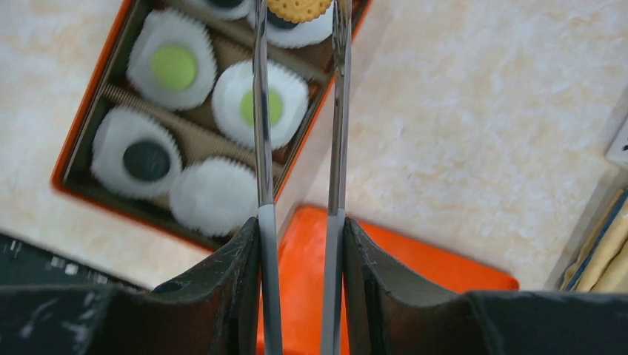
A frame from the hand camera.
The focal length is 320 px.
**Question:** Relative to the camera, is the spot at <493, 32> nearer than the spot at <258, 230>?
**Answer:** no

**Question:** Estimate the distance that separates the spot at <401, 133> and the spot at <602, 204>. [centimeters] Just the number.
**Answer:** 31.1

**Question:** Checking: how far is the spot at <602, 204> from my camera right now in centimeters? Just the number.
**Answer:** 43.8

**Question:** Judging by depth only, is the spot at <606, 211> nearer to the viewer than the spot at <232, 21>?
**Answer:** no

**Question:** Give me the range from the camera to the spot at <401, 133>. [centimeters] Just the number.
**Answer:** 38.8

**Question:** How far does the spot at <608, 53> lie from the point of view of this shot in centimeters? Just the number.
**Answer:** 40.6

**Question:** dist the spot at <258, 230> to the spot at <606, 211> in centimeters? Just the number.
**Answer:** 52.6

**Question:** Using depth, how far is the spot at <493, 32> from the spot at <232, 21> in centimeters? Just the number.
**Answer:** 30.8

